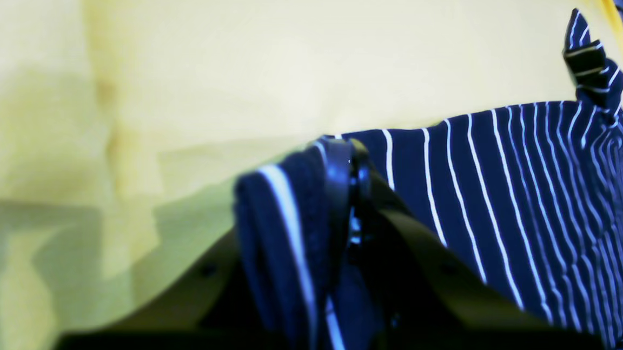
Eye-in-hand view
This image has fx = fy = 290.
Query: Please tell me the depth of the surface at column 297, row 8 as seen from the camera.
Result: About 174mm.
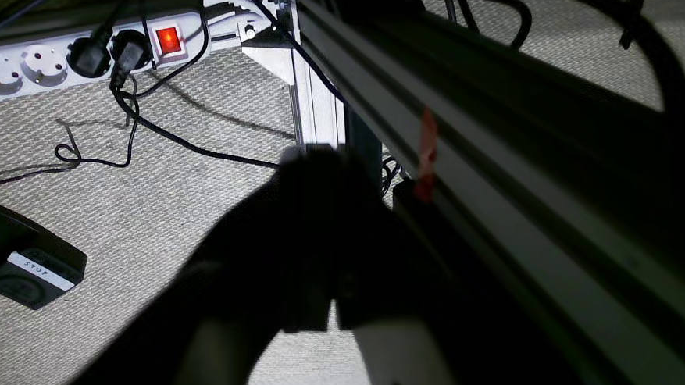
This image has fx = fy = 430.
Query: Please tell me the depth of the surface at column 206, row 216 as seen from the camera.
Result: About 674mm.
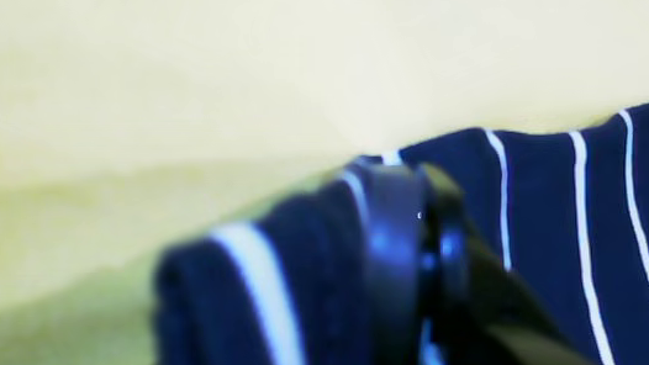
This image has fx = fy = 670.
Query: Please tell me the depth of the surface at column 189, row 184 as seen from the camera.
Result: About 148mm.
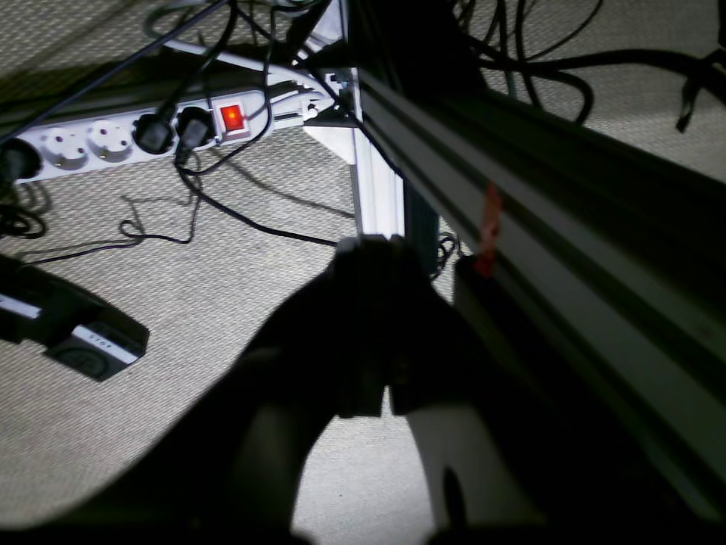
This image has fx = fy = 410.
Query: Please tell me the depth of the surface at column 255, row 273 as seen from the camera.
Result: About 660mm.
